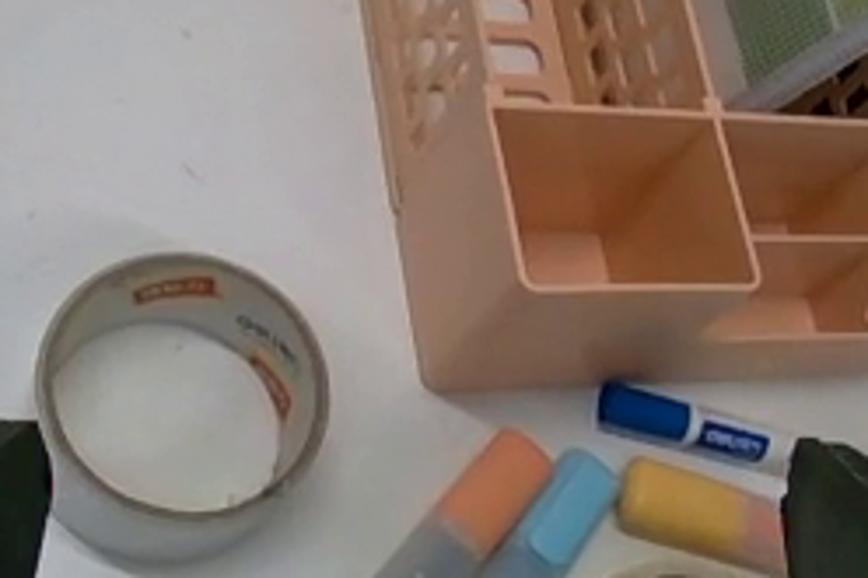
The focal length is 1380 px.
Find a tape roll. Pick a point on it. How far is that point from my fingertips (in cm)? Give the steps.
Where the fingertips would meet: at (405, 465), depth ~ 14.9 cm
Tape roll: at (176, 289), depth ~ 42.5 cm
Forward = object depth - fingertip depth = 42.5 - 14.9 = 27.6 cm
Right of the fingertips ~ -8.2 cm
Down from the fingertips ~ -2.3 cm
Distance = sqrt(forward**2 + right**2 + down**2) = sqrt(27.6**2 + (-8.2)**2 + (-2.3)**2) = 28.9 cm
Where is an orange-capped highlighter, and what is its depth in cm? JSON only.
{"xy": [428, 576], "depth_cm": 43.4}
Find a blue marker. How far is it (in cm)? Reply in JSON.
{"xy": [628, 411], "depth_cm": 48.5}
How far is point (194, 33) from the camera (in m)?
0.496
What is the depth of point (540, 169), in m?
0.465
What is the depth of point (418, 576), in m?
0.433
